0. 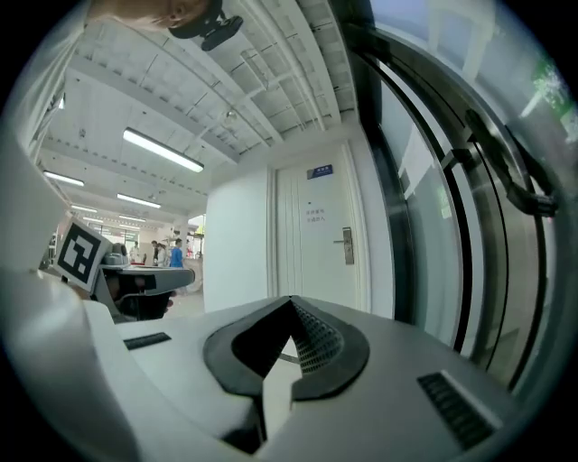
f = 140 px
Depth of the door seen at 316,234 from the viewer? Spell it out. one hundred thirty-one centimetres
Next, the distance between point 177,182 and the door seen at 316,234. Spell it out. three hundred fifty-four centimetres
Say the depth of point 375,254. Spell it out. one hundred centimetres
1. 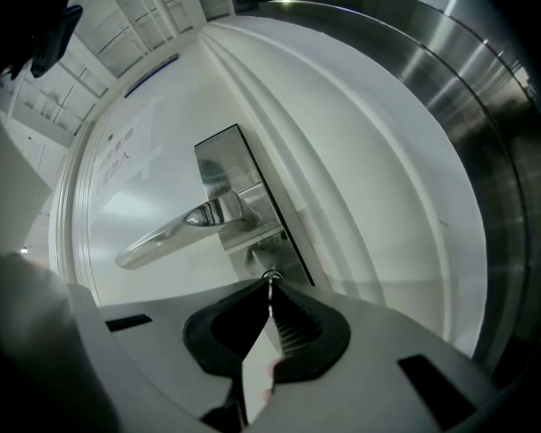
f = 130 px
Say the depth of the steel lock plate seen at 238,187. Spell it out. fourteen centimetres
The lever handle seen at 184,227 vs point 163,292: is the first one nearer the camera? yes
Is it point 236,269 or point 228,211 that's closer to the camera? point 228,211
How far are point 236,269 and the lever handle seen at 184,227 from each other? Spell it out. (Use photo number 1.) seven centimetres
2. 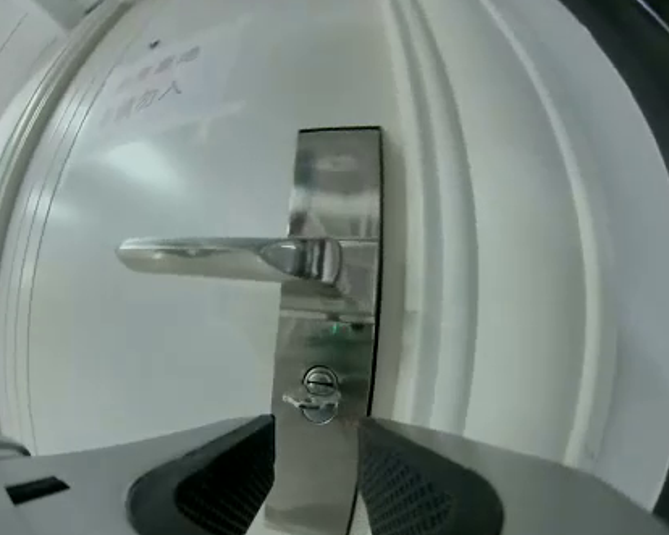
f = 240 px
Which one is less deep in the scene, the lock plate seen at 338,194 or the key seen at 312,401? the key
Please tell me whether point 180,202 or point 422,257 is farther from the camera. point 180,202
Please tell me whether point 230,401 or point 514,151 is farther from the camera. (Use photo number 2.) point 230,401
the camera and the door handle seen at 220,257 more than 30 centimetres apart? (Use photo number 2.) no
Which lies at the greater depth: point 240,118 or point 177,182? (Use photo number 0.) point 177,182
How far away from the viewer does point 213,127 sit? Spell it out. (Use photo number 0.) one hundred forty-nine centimetres
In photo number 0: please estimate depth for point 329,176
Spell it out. one hundred thirty-three centimetres
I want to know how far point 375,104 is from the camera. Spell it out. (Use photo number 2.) twenty centimetres
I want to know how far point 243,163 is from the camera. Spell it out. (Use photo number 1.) fifteen centimetres
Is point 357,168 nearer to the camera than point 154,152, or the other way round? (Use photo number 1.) point 357,168
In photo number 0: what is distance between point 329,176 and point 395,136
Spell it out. seventy-one centimetres
